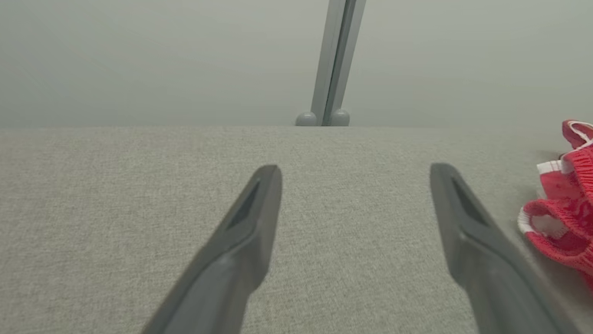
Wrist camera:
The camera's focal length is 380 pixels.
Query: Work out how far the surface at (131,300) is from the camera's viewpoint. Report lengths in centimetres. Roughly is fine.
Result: 20
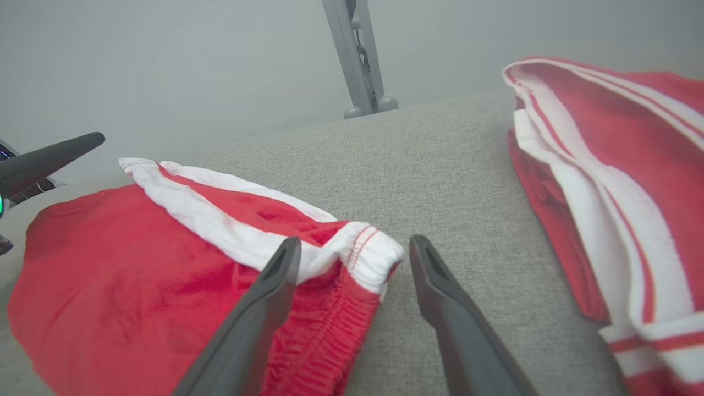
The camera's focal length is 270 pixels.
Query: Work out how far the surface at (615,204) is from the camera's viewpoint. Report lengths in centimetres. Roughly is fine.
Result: 10
